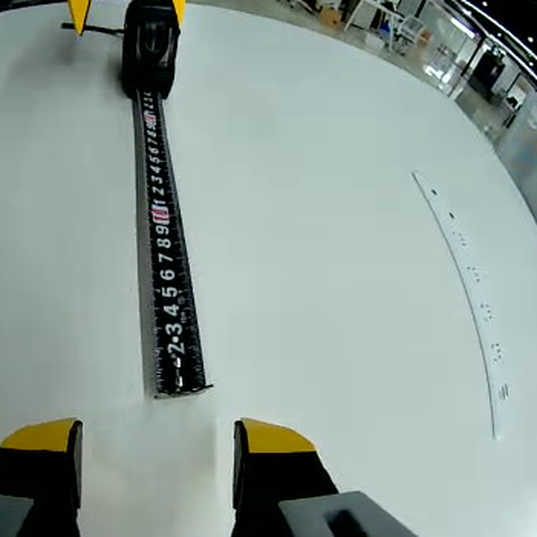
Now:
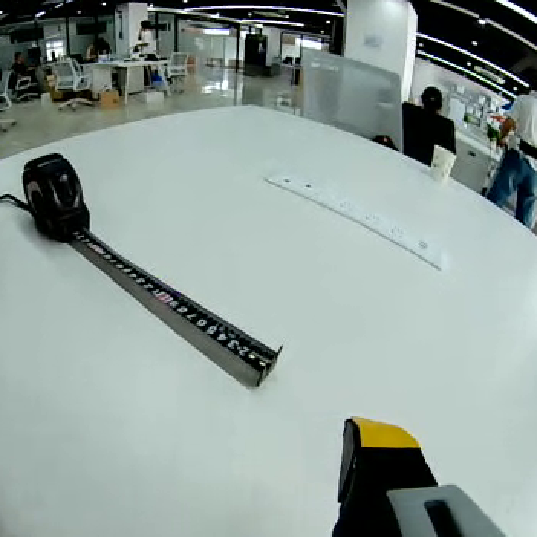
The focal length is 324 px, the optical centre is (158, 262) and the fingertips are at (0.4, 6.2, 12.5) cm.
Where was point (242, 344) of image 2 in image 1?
[182, 338]
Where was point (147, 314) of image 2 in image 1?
[132, 222]
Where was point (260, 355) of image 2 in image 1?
[184, 371]
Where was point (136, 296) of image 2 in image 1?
[138, 193]
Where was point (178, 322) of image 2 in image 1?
[145, 255]
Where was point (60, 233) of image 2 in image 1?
[128, 85]
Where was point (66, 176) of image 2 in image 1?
[156, 26]
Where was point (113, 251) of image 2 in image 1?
[164, 132]
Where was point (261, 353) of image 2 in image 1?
[189, 369]
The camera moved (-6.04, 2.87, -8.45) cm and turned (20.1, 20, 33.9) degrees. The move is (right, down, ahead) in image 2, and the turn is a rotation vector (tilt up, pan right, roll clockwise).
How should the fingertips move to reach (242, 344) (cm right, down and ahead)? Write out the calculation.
Match in image 1: (182, 338)
Lens distortion: small
Corrected for the turn = (182, 338) rotated by (-20.1, -20, -33.9) degrees = (150, 473)
Parallax in y = 473 - 344 = 129 px
Pixels from centre = 473 - 262 = 211 px
Depth = (focal length * move down - pixels from centre * move ahead) / parallax = (324 * 2.87 - 211 * (-8.45)) / 129 = (929.88 - (-1782.95)) / 129 = 2712.83 / 129 = 21.0 cm
Right of the camera: about 5.7 cm
Down from the camera: about 5.6 cm
Offset = (right, down, depth) - fingertips = (5.7, 5.6, 21.0) - (0.4, 6.2, 12.5) = (5.3, -0.6, 8.5) cm
Would the fingertips close on that exact spot? no
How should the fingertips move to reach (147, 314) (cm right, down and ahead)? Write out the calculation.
Match in image 1: (132, 222)
Lens distortion: small
Corrected for the turn = (132, 222) rotated by (-20.1, -20, -33.9) degrees = (28, 394)
Parallax in x = 28 - 147 = -119 px
Pixels from centre = 28 - 158 = -130 px
Depth = (focal length * move right - pixels from centre * move ahead) / parallax = (324 * (-6.04) - (-130) * (-8.45)) / (-119) = (-1956.96 - 1098.5) / (-119) = -3055.46 / (-119) = 25.7 cm
Right of the camera = (x - centre x) * depth / focal length = (147 - 158) * 25.7 / 324 = -0.9 cm
Down from the camera = (y - centre y) * depth / focal length = (314 - 262) * 25.7 / 324 = 4.1 cm
Offset = (right, down, depth) - fingertips = (-0.9, 4.1, 25.7) - (0.4, 6.2, 12.5) = (-1.3, -2.1, 13.2) cm
Would the fingertips close on that exact spot? no
